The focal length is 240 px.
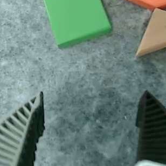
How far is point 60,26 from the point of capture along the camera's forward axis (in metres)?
0.140

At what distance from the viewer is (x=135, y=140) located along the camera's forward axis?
136mm

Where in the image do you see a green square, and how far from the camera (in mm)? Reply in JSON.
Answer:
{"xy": [77, 13], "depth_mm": 141}

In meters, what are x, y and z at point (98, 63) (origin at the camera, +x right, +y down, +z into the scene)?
(0.009, -0.011, 0.143)

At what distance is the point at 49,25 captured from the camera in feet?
0.479

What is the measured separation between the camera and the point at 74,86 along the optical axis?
14.1 cm

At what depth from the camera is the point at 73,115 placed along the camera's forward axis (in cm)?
13.8

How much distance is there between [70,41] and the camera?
140 millimetres

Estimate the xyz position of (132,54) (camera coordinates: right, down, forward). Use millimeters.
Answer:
(29, -16, 143)

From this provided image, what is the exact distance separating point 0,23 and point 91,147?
0.091 m

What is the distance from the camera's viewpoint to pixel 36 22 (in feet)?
0.479

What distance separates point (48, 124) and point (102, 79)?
1.55 inches

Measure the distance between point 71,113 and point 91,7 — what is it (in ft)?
0.204

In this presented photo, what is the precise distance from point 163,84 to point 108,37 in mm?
40

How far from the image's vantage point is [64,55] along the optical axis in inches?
5.65
